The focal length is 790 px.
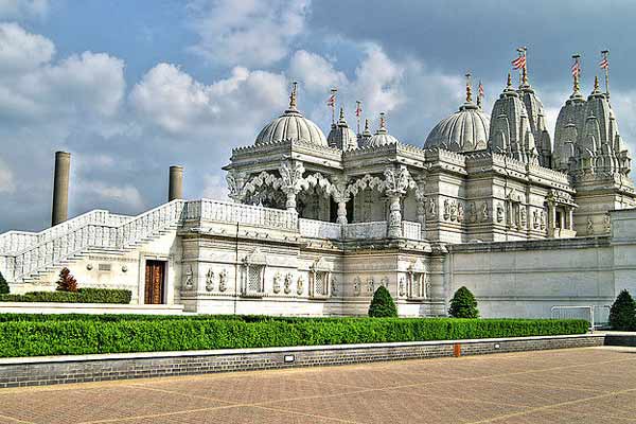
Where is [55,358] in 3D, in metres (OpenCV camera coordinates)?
(-5.89, 3.30, 17.70)

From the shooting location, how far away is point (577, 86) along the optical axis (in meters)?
70.8

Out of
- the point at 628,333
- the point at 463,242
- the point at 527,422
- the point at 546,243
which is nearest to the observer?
the point at 527,422

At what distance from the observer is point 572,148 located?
216 ft

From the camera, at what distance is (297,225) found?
45.1 meters

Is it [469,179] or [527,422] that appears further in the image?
[469,179]

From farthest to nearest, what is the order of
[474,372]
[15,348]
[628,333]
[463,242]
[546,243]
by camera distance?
[463,242]
[546,243]
[628,333]
[474,372]
[15,348]

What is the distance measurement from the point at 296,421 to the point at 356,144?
2310 inches

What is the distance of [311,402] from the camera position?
15531 mm

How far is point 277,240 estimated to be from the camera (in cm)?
4297

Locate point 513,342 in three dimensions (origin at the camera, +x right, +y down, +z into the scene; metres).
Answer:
(7.64, 5.11, 30.80)

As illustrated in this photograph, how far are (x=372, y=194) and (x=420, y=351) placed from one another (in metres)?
30.0

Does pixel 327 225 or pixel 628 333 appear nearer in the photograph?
pixel 628 333

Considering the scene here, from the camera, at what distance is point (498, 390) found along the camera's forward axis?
18031 millimetres

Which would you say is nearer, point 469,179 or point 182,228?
point 182,228

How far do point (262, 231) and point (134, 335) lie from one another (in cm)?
2247

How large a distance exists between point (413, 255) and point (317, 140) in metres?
11.6

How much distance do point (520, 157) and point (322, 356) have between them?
4149cm

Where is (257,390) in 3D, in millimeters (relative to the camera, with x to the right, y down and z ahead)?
(-1326, 3885, 17156)

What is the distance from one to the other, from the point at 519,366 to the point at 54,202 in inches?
1160

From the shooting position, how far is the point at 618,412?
588 inches

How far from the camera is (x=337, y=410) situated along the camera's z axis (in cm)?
1453

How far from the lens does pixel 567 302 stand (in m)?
44.6
